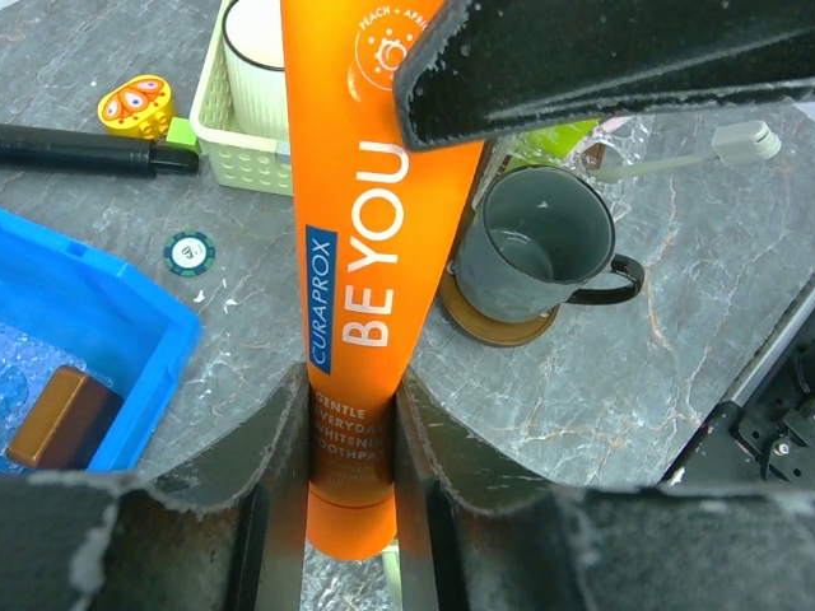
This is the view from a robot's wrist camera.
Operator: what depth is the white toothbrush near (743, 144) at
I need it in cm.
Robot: 31.0 cm.
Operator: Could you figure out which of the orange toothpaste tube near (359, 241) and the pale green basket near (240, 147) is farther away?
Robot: The pale green basket.
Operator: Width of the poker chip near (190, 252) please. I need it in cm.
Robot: 4.0 cm.
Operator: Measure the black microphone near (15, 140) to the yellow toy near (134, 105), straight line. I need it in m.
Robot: 0.094 m.
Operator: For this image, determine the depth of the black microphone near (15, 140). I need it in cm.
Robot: 42.6 cm.
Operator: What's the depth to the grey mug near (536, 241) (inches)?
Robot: 17.2 in.
